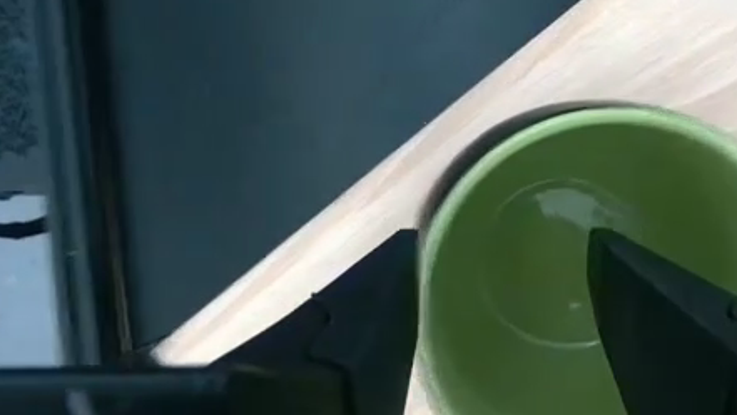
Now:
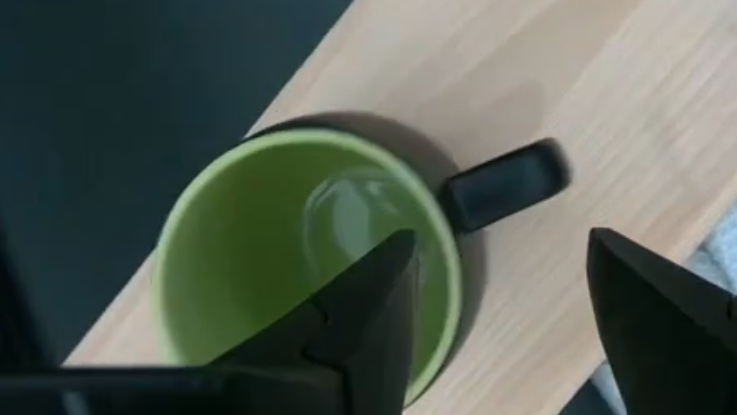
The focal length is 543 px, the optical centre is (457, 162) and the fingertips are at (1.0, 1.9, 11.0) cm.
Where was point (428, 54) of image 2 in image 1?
[663, 67]
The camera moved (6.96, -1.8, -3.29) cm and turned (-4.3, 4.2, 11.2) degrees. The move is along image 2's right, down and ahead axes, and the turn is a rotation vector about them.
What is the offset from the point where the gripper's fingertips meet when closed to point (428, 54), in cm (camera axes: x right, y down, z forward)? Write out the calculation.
In image 1: (663, 67)
Lens distortion: small
Without the rotation = (663, 67) rotated by (4.3, -4.2, -11.2) degrees = (596, -7)
Shift in x = 596 − 428 = 168 px
Pixels from centre = 596 − 457 = 139 px
Depth = (focal length × move right − pixels from centre × move ahead) / shift = (543 × 6.96 − 139 × (-3.29)) / 168 = (3779.28 − (-457.31)) / 168 = 4236.59 / 168 = 25.2 cm
Right of the camera = (x − centre x) × depth / focal length = (428 − 457) × 25.2 / 543 = -1.3 cm
Down from the camera = (y − centre y) × depth / focal length = (54 − 162) × 25.2 / 543 = -5.0 cm
Offset = (right, down, depth) − fingertips = (-1.3, -5.0, 25.2) − (1.0, 1.9, 11.0) = (-2.3, -6.9, 14.2) cm
If I closed now, would that point be between the fingertips? no
